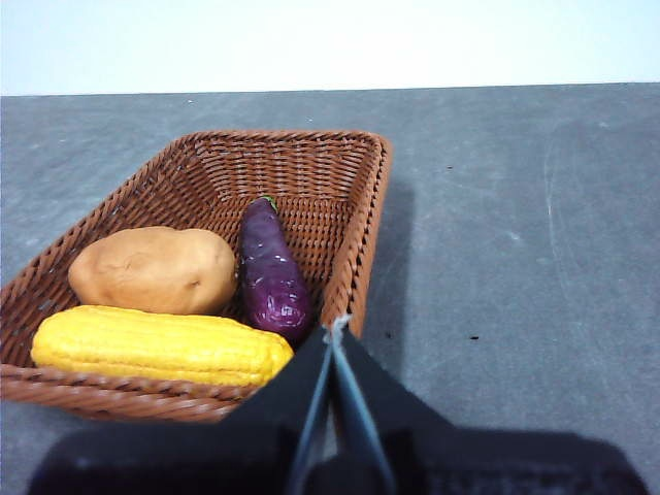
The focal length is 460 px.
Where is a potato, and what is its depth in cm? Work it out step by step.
Pixel: (150, 268)
Endpoints: (71, 264), (235, 274)
Apparent size = √((235 − 71)² + (274 − 264)²) = 164 px
Real size ≈ 8.9 cm
Distance = focal length × real size ÷ apparent size = 460 × 8.9 ÷ 164 = 25.0 cm
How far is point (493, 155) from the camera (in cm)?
49.9
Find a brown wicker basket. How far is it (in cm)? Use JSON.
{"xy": [326, 175], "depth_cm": 40.9}
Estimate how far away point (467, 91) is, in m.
0.684
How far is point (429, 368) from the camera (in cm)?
27.1
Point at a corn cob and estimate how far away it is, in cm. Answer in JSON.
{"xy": [93, 339], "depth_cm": 22.5}
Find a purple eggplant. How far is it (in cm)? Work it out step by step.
Pixel: (275, 294)
Endpoints: (241, 284), (296, 263)
Apparent size = √((296 − 241)² + (284 − 263)²) = 59 px
Real size ≈ 3.3 cm
Distance = focal length × real size ÷ apparent size = 460 × 3.3 ÷ 59 = 25.7 cm
